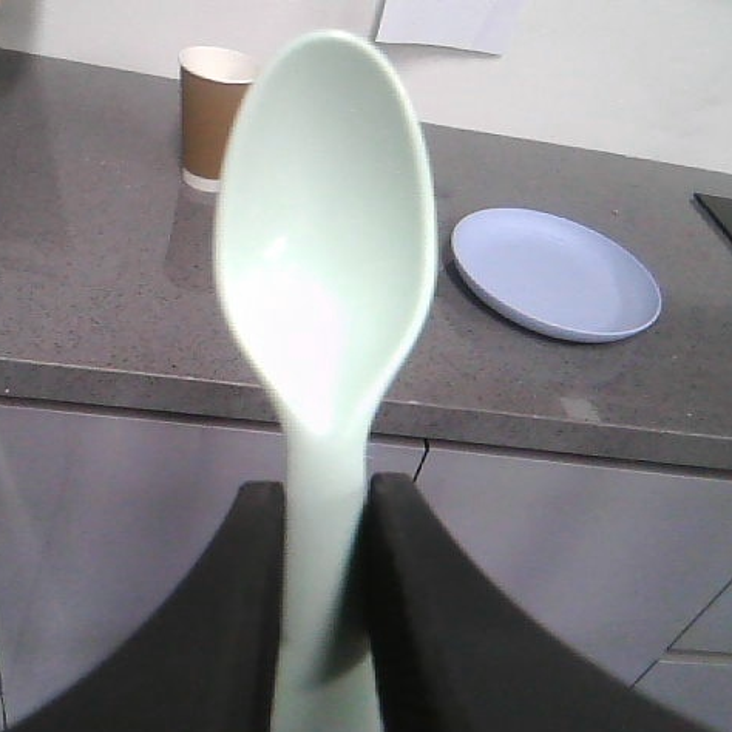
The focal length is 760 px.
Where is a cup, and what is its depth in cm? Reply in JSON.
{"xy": [216, 76], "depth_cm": 82.6}
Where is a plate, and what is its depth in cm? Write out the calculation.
Pixel: (556, 277)
Edge pixels: (453, 232), (654, 319)
Size in pixels = √((654 - 453)² + (319 - 232)²) = 219 px
Actual size ≈ 22.1 cm
Depth = focal length · actual size / size in pixels = 760 · 22.1 / 219 = 76.7 cm
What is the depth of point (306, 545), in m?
0.111
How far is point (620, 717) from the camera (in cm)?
6.2
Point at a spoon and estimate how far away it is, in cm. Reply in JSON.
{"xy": [326, 243], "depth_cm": 13.9}
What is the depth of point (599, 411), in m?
0.685
